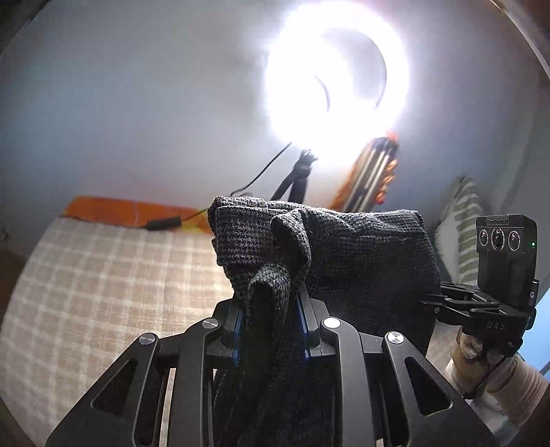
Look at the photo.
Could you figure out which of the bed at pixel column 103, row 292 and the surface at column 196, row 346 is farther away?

the bed at pixel column 103, row 292

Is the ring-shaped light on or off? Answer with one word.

On

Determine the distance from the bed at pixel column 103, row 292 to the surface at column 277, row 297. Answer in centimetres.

27.3 centimetres

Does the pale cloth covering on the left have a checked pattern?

Yes, the pale covering has a checked pattern.

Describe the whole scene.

A dark, textured piece of fabric is held up in front of the camera, with black gripper fingers in the foreground. Behind it are a pale checked covering with an orange-brown edge, a bright ring-shaped light and a plain wall. At the right, a hand holds another black gripper device.

